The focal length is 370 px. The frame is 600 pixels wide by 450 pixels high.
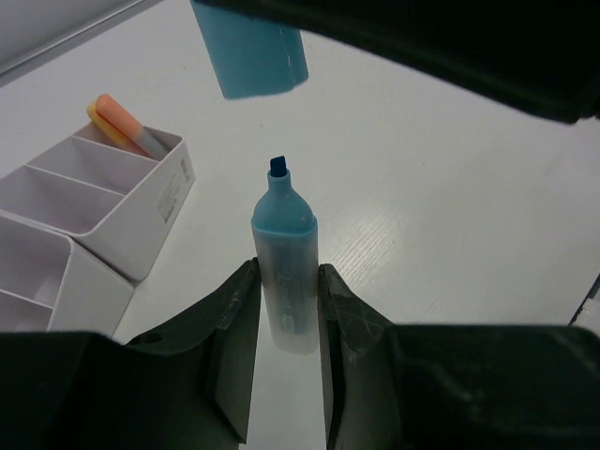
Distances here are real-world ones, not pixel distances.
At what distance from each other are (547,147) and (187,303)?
0.502 metres

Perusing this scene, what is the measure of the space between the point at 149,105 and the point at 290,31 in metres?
0.442

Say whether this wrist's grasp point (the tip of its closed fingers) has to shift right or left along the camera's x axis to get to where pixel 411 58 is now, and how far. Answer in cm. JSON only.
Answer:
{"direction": "right", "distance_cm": 2.8}

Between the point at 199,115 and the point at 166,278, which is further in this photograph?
the point at 199,115

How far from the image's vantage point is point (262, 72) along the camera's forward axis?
0.095 meters

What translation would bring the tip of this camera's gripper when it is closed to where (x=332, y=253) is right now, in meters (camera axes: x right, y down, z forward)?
(0.039, 0.010, 0.259)

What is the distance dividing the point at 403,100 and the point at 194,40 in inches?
12.15

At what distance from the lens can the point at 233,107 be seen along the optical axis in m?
0.478

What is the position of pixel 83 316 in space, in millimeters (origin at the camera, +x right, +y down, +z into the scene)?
(-176, 70, 292)

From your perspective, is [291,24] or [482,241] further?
[482,241]

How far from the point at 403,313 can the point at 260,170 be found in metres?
0.233

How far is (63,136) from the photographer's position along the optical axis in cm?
44.1

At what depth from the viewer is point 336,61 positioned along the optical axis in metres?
0.524

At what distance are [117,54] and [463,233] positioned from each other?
1.681ft

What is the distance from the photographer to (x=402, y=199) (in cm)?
44.3

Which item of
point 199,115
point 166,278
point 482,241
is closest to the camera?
point 166,278

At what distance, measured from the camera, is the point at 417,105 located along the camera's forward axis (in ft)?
1.653

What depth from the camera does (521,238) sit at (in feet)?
1.426

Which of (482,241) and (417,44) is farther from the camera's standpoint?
(482,241)

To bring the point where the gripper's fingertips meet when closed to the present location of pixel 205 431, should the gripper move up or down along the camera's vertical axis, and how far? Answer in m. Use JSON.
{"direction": "down", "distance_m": 0.024}

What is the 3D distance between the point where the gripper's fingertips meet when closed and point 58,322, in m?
0.210

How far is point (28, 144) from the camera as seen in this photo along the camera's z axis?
0.432m

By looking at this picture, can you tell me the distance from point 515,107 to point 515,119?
524 millimetres

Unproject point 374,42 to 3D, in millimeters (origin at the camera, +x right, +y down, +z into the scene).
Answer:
(14, -38, 73)

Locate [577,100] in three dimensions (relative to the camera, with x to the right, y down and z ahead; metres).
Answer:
(0.049, -0.023, 0.065)

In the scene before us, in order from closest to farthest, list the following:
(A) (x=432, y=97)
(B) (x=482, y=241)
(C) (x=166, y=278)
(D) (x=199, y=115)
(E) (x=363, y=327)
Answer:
1. (E) (x=363, y=327)
2. (C) (x=166, y=278)
3. (B) (x=482, y=241)
4. (D) (x=199, y=115)
5. (A) (x=432, y=97)

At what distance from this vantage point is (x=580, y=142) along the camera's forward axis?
19.70 inches
